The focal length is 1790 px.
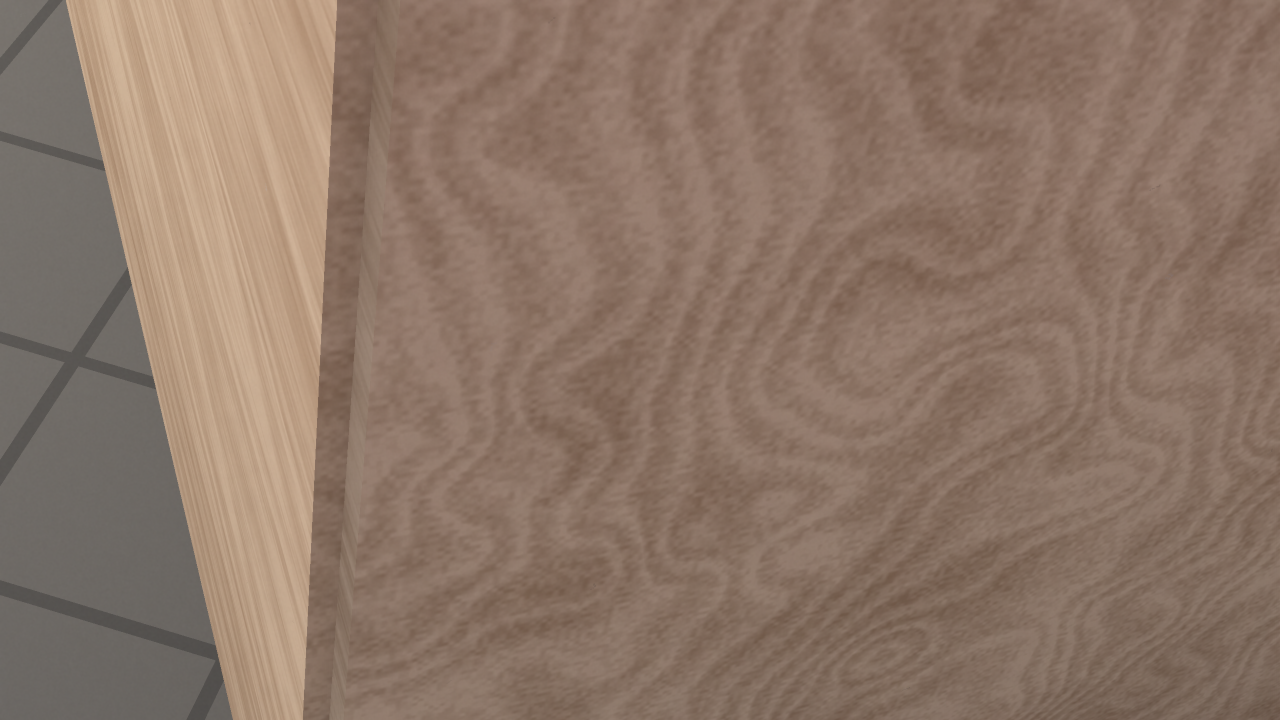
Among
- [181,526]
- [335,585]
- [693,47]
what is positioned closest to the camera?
[693,47]

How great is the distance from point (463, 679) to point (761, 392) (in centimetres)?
5.6

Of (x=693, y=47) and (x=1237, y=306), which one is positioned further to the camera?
(x=1237, y=306)

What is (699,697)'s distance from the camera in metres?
0.250

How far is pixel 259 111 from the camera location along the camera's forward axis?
0.193 m

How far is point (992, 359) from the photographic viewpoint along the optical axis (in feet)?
0.693

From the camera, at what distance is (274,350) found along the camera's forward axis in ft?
0.681

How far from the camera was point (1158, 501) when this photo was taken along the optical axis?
0.829 feet

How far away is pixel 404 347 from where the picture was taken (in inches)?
6.85

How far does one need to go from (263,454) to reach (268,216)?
0.139ft

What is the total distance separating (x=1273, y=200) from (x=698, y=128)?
7.9 cm

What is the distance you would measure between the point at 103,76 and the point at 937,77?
243 millimetres

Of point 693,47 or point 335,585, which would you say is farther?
point 335,585

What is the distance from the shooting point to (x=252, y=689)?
278 millimetres

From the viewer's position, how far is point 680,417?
19.8 centimetres

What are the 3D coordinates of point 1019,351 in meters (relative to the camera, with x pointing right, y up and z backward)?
(0.045, 0.001, -0.212)

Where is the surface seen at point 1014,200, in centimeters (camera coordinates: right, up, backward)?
(4.0, 1.7, -19.0)

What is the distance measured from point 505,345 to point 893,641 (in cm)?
10.2

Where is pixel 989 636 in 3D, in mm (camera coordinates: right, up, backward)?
(52, -41, -267)

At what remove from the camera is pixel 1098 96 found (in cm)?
18.2

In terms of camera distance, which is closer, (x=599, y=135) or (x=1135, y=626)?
(x=599, y=135)

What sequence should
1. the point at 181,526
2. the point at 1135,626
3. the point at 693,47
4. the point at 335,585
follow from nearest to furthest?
the point at 693,47 < the point at 335,585 < the point at 1135,626 < the point at 181,526

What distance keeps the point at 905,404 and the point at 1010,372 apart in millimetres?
14
